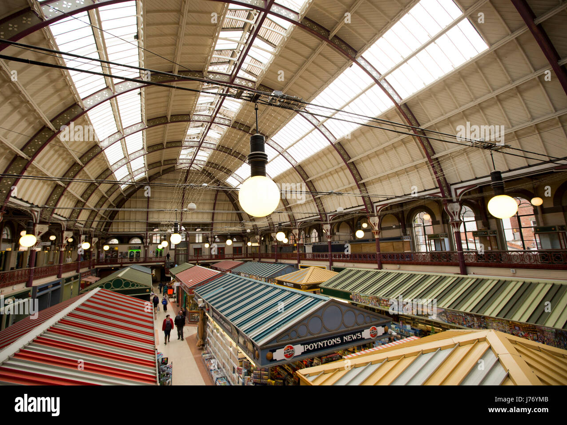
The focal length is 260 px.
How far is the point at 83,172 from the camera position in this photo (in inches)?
703

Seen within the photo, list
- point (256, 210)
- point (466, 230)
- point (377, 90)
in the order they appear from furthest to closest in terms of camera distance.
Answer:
point (466, 230) > point (377, 90) > point (256, 210)

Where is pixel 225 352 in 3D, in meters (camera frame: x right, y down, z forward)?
(-2.00, 4.81, 8.74)

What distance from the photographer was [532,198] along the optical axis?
14005 mm

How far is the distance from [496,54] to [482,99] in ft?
5.92

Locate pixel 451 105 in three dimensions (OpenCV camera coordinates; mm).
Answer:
(8515, -5444, 13034)

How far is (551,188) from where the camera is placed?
43.9 ft

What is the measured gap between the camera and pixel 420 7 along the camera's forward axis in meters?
10.5

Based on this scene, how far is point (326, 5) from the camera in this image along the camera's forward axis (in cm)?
1128

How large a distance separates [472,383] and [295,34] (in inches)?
589

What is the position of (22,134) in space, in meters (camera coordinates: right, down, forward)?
(-11.45, -3.40, 11.12)

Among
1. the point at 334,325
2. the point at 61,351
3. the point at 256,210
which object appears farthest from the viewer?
the point at 334,325

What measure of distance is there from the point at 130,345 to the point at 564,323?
1043cm

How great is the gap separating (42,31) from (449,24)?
1479 centimetres

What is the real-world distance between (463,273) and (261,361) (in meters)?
12.3

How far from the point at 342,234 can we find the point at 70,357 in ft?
82.0

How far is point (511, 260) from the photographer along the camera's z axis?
11.2m

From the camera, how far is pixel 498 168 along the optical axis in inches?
505

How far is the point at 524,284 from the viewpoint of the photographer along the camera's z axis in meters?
8.75

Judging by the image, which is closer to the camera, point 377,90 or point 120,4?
point 120,4

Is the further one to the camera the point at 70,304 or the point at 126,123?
the point at 126,123

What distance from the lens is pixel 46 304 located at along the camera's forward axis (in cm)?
1676

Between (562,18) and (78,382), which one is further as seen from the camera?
(562,18)
